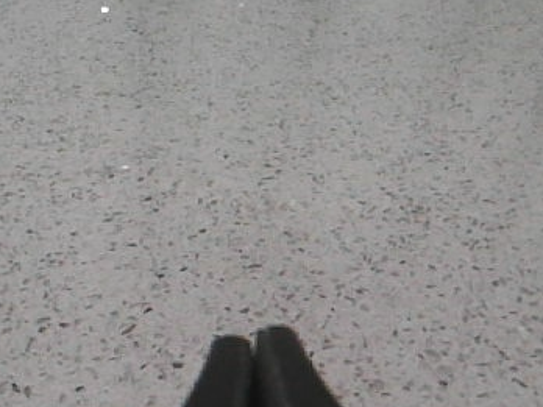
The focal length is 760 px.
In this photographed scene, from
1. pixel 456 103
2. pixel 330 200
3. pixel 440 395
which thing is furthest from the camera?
pixel 456 103

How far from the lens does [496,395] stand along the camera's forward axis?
19.2cm

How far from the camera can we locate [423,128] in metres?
0.304

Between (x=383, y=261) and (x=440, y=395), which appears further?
(x=383, y=261)

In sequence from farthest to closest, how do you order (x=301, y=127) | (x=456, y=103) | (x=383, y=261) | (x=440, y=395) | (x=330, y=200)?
(x=456, y=103)
(x=301, y=127)
(x=330, y=200)
(x=383, y=261)
(x=440, y=395)

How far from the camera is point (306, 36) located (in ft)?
1.254

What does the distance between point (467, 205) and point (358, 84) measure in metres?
0.097

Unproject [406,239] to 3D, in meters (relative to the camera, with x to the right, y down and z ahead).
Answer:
(0.043, 0.011, 0.243)

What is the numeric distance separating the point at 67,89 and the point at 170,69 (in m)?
0.048

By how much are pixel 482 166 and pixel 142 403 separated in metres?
0.157

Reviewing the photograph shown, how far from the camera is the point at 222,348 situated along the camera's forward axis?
107 millimetres

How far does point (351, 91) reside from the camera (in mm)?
331

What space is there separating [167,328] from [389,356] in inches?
2.34

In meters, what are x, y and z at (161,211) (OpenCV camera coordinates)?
(-0.037, 0.003, 0.253)

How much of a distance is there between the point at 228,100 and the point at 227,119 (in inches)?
0.64

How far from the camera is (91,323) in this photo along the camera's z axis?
0.682 feet

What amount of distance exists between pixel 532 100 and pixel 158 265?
18.7 cm

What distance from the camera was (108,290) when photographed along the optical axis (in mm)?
220

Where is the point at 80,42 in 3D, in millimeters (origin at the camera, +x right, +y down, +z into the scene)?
(-93, -78, 368)

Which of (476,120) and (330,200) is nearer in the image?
(330,200)

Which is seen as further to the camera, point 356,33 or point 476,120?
point 356,33

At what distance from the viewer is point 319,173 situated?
0.275 metres

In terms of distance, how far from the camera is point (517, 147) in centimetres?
29.4
